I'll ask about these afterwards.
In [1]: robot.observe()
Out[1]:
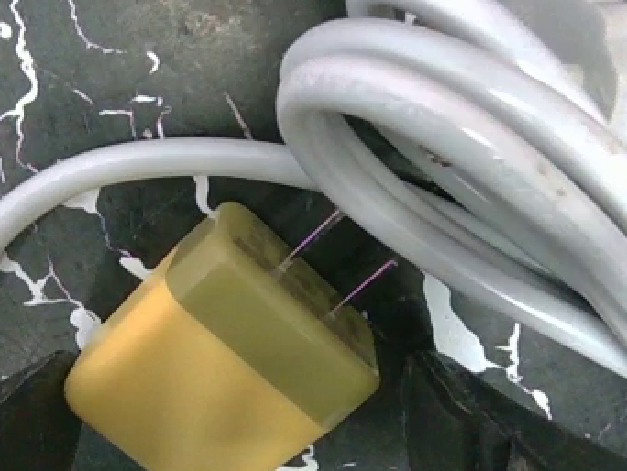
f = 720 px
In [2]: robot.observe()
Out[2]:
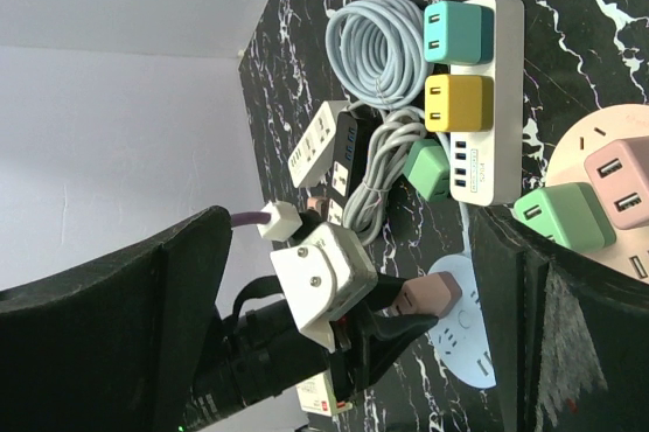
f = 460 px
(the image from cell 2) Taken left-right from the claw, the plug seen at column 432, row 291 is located six centimetres to the right.
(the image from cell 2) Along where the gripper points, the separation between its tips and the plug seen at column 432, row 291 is seven centimetres.
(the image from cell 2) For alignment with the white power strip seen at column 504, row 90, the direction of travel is right.
